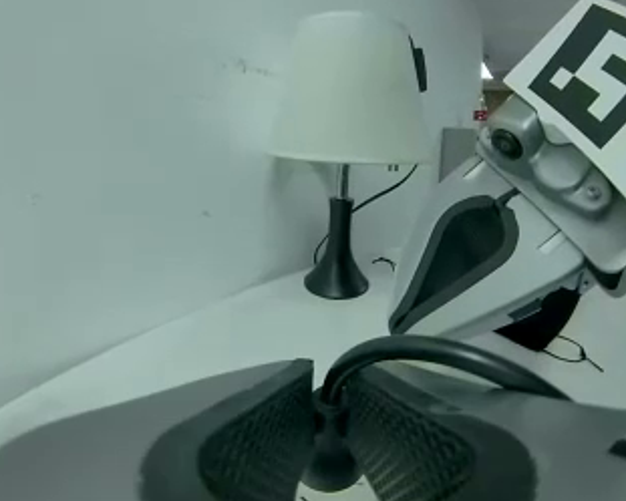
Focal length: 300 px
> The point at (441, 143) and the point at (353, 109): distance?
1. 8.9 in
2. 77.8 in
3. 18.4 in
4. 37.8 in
4
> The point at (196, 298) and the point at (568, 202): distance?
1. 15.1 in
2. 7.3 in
1
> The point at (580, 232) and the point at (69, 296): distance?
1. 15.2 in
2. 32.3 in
1
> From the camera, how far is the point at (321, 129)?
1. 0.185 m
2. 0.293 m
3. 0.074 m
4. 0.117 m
2
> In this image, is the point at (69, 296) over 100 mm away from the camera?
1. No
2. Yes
2
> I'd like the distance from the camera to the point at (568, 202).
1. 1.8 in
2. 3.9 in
2
